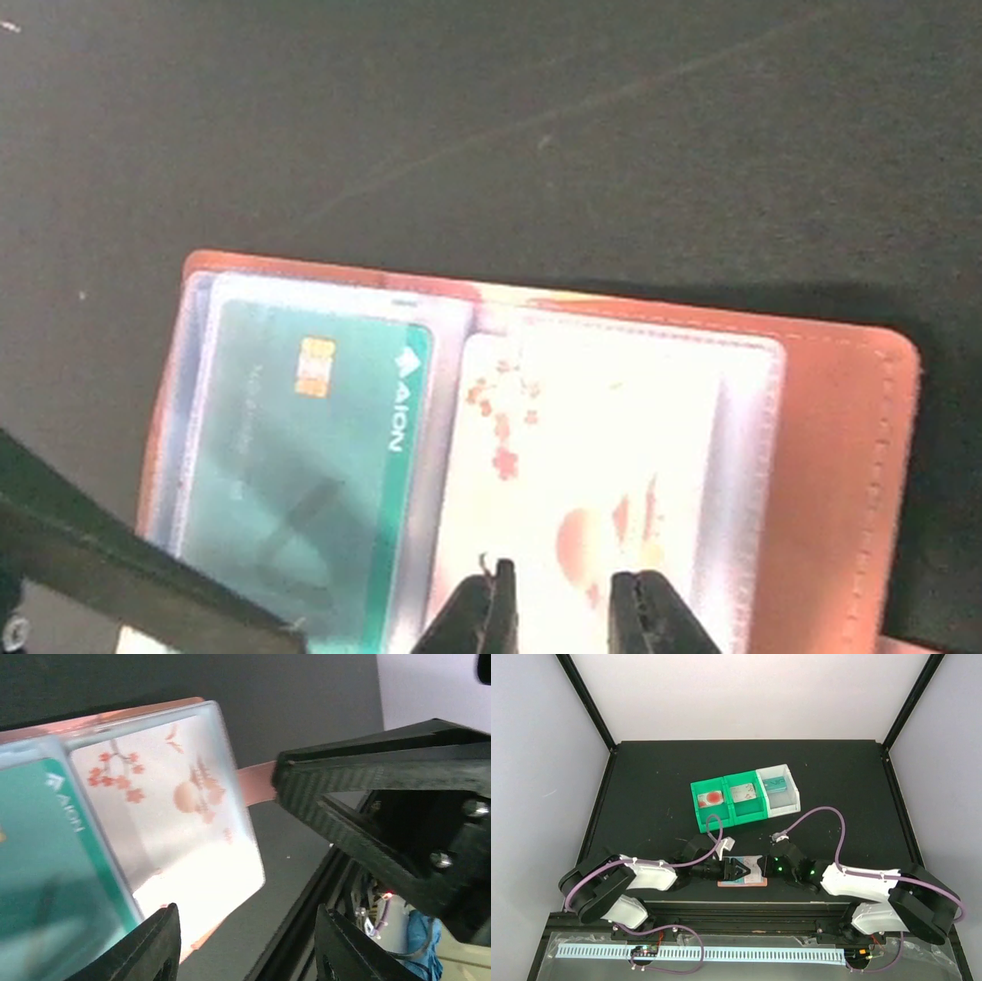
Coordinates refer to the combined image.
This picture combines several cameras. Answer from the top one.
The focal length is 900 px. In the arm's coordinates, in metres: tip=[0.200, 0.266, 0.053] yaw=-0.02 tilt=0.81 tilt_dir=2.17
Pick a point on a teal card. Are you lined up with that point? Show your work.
Teal card: pixel (305, 454)
Where the gripper would land if lowered straight down: (703, 581)
Error right in the image ≈ -0.076 m
Error up in the image ≈ 0.019 m
Image right, in the arm's axes = (cos(yaw), sin(yaw)) = (cos(-0.02), sin(-0.02)) = (1.000, -0.020)
Image up, in the arm's axes = (-sin(yaw), cos(yaw)) = (0.020, 1.000)
Move = error right × image right + error up × image up = -0.076 × (1.000, -0.020) + 0.019 × (0.020, 1.000) = (-0.076, 0.021) m
Goal = tip + move = (0.200, 0.266) + (-0.076, 0.021) = (0.124, 0.287) m
Length of the move = √((-0.076)² + 0.021²) = 0.079 m
Lined up (within 0.02 m)? 0.079 ≥ 0.02, so no
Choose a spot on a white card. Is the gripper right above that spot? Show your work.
White card: pixel (601, 423)
Where the gripper would land if lowered straight down: (703, 581)
Error right in the image ≈ -0.014 m
Error up in the image ≈ 0.024 m
Image right, in the arm's axes = (cos(yaw), sin(yaw)) = (cos(-0.02), sin(-0.02)) = (1.000, -0.020)
Image up, in the arm's axes = (-sin(yaw), cos(yaw)) = (0.020, 1.000)
Move = error right × image right + error up × image up = -0.014 × (1.000, -0.020) + 0.024 × (0.020, 1.000) = (-0.014, 0.024) m
Goal = tip + move = (0.200, 0.266) + (-0.014, 0.024) = (0.186, 0.290) m
Length of the move = √((-0.014)² + 0.024²) = 0.028 m
Lined up (within 0.02 m)? 0.028 ≥ 0.02, so no
